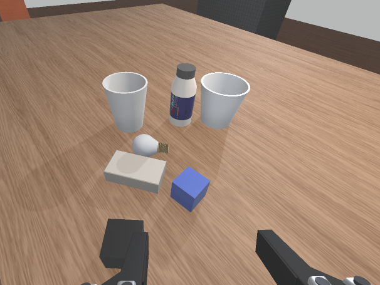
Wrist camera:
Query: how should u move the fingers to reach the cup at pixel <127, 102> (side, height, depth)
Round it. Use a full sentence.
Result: To touch the cup at pixel <127, 102>, the robot must shift its gripper 7 cm to the left, 8 cm up and 21 cm forward.
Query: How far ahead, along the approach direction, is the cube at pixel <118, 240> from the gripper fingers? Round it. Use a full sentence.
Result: The axial distance from the jaws to the cube at pixel <118, 240> is 7 cm.
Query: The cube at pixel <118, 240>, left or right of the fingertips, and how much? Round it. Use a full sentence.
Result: Compared with the fingertips, the cube at pixel <118, 240> sits off to the side by 6 cm to the left.
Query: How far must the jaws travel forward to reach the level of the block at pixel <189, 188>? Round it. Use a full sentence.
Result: Only counting the approach direction, the block at pixel <189, 188> is forward of the fingertip plane by 13 cm.
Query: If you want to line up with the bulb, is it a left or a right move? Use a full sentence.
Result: To center on the bulb, the arm must translate left.
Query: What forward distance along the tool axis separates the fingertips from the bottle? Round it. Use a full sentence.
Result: Along where the gripper points, the separation between its tips and the bottle is 24 cm.
